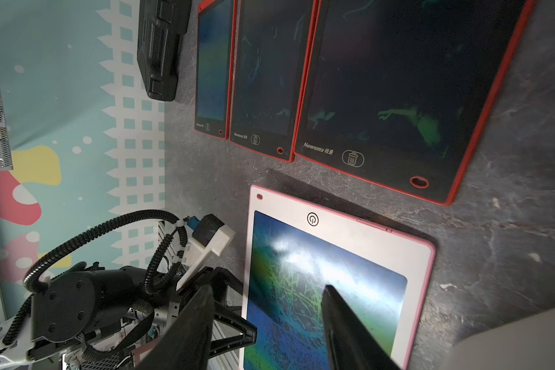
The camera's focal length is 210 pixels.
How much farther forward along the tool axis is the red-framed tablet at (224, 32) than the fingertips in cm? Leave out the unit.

34.5

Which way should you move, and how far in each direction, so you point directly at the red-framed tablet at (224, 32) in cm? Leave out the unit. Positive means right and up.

(-7.5, 14.0)

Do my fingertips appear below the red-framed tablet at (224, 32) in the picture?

yes

